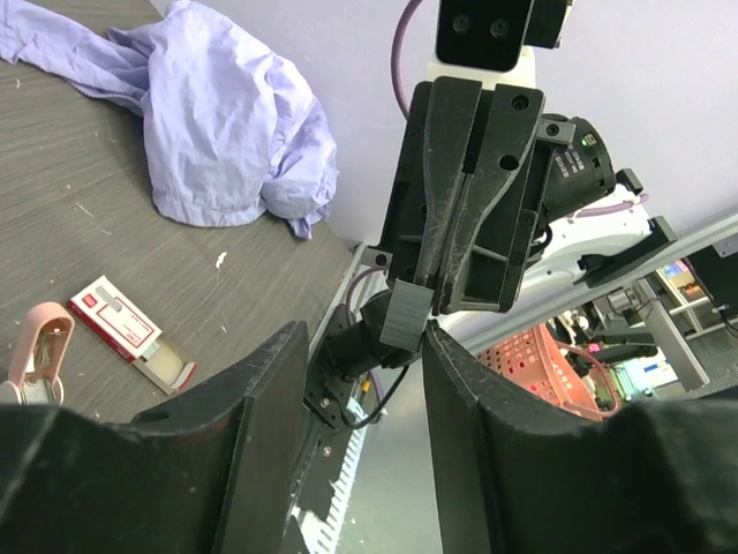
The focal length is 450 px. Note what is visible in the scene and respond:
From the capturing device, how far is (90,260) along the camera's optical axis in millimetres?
390

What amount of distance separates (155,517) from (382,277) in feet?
2.574

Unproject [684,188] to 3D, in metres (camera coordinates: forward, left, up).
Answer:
(0.714, -0.503, 0.144)

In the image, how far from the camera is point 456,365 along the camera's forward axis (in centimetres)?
10.3

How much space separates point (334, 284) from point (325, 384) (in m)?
0.200

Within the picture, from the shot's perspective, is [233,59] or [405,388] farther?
[405,388]

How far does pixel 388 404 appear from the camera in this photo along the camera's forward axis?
2.145 ft

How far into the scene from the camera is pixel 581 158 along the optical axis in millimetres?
267

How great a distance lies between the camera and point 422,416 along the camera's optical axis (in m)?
0.721

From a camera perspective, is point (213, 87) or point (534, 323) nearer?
point (213, 87)

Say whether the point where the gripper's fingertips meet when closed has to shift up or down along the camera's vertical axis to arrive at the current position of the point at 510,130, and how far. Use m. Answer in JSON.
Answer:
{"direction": "up", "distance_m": 0.080}

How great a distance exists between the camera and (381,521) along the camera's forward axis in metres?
0.521

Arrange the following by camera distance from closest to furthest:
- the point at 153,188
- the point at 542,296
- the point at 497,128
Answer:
1. the point at 497,128
2. the point at 153,188
3. the point at 542,296

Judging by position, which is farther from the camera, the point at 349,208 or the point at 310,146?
the point at 349,208

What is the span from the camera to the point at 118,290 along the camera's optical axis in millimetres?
398

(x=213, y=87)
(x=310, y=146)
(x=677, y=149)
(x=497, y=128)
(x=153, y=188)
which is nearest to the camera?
(x=497, y=128)

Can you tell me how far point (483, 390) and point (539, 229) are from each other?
0.757ft

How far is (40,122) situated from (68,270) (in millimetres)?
158

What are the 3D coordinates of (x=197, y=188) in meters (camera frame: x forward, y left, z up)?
(0.490, 0.187, 0.098)

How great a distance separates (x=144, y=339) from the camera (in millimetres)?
380

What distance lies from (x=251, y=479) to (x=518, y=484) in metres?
0.045

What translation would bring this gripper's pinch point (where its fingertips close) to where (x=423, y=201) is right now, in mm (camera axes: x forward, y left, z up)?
(62, -28, 53)

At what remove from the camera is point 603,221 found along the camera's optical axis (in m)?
0.421

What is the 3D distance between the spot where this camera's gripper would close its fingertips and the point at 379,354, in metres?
0.396

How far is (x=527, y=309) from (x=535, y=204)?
0.660m

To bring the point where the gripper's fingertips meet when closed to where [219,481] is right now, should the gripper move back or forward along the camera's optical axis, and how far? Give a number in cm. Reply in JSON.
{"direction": "back", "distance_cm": 9.0}

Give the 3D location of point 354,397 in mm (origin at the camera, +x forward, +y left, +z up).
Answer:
(603, 20, -158)
